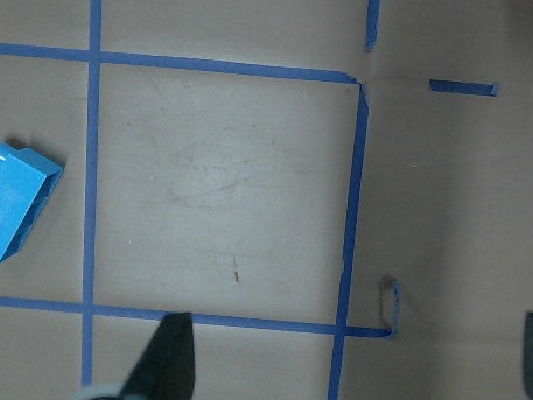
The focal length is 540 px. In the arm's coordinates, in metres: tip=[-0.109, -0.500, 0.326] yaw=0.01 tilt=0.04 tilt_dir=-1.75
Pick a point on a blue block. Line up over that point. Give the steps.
Blue block: pixel (9, 195)
Going straight down, the gripper lands at: (336, 138)
Offset right in the picture ≈ -0.284 m
Offset up in the picture ≈ -0.043 m
Picture right, in the arm's axes = (cos(yaw), sin(yaw)) = (cos(0.01), sin(0.01)) = (1.000, 0.010)
Picture up, in the arm's axes = (-sin(yaw), cos(yaw)) = (-0.010, 1.000)
Move = offset right × picture right + offset up × picture up = -0.284 × (1.000, 0.010) + (-0.043) × (-0.010, 1.000) = (-0.284, -0.046) m
Goal = tip + move = (-0.109, -0.500) + (-0.284, -0.046) = (-0.393, -0.546) m
Distance to move = √((-0.284)² + (-0.046)²) = 0.288 m
Lined up already (within 0.02 m)? 0.288 ≥ 0.02, so no
